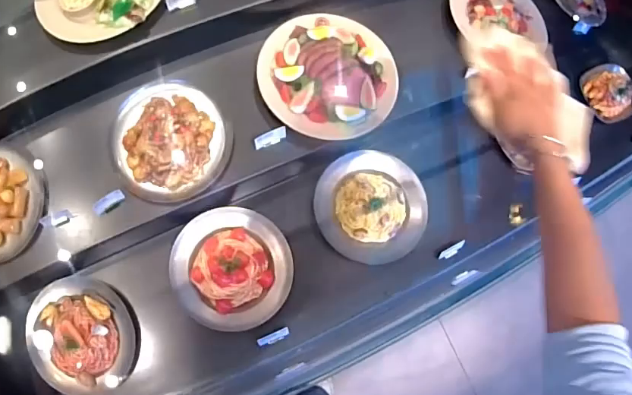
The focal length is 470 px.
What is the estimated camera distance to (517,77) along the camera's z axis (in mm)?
493

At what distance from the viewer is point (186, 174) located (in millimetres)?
802

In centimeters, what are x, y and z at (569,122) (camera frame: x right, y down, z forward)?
(30.4, -9.1, 49.6)

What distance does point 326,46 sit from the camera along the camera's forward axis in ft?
2.801

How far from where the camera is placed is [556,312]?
34.5 centimetres

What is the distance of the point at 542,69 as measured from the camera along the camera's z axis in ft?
1.670

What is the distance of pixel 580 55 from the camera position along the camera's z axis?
1106mm

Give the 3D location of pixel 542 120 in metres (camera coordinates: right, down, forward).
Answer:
(0.245, -0.084, 0.459)

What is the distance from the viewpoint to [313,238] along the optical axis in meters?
0.907

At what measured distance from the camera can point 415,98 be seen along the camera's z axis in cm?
212.4

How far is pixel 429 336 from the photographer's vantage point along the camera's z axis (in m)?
1.390
